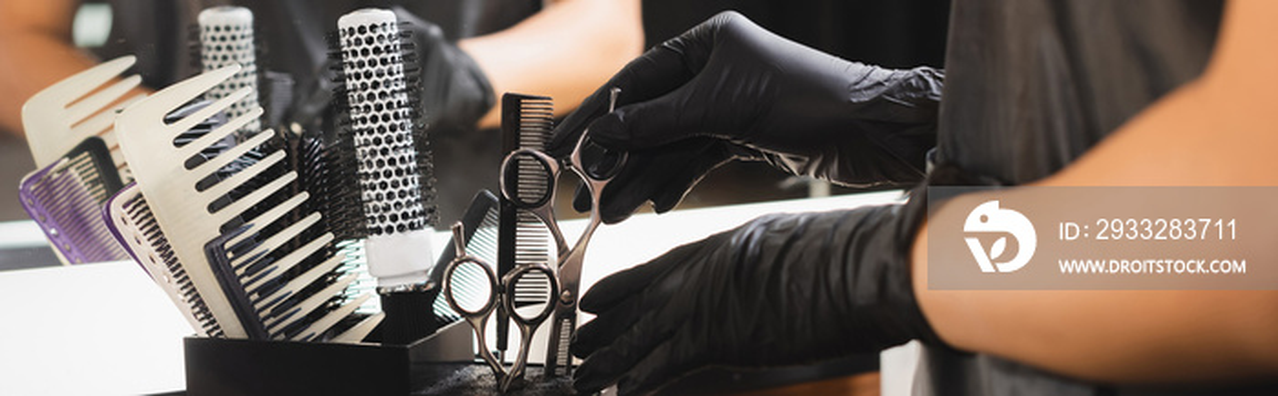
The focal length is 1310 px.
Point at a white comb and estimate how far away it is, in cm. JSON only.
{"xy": [207, 219], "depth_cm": 60.5}
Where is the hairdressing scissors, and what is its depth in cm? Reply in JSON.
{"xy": [544, 212], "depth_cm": 63.5}
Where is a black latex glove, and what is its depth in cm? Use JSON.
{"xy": [753, 115], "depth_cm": 76.0}
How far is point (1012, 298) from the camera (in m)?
0.496
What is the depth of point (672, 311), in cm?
59.8
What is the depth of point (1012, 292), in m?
0.497
